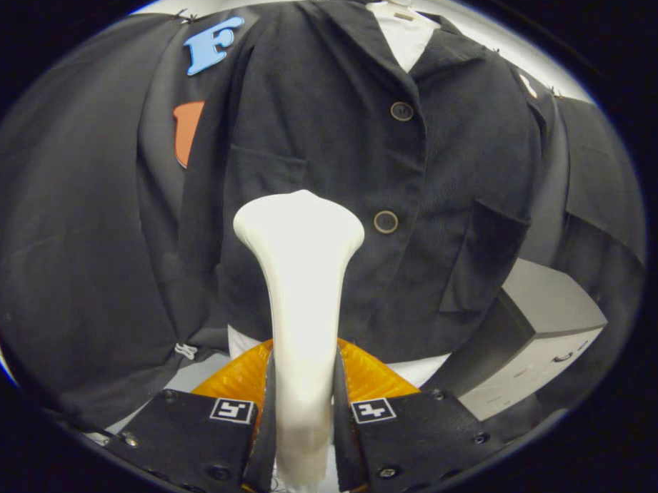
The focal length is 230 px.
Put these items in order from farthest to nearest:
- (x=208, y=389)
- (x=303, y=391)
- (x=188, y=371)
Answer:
(x=188, y=371)
(x=303, y=391)
(x=208, y=389)

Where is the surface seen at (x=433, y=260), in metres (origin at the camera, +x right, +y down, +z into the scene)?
(0.111, 0.017, 0.227)

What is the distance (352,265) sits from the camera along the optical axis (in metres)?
0.224

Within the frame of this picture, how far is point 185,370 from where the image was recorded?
3.136 feet

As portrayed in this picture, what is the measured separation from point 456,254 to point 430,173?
0.102 meters

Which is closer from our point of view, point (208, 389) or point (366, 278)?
point (208, 389)

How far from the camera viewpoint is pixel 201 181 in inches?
8.12

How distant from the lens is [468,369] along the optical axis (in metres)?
0.263

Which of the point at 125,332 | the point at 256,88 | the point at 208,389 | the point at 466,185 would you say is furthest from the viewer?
the point at 125,332

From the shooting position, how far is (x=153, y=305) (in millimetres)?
787

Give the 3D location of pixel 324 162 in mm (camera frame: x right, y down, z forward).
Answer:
(-3, -87, 196)

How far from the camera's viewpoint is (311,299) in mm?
121

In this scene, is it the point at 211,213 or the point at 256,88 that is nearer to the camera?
the point at 256,88

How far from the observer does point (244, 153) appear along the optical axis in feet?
0.623

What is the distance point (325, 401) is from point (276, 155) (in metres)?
0.217

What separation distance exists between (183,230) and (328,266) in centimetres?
19.6

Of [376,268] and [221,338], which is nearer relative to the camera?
[376,268]

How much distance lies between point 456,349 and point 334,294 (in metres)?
0.280

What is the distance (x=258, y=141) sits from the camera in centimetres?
18.6

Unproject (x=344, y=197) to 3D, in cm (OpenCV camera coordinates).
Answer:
(1.4, -5.2, 20.6)

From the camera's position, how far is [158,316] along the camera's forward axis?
0.828 meters

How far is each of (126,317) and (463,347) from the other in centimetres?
116.4

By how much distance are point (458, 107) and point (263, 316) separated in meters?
0.351
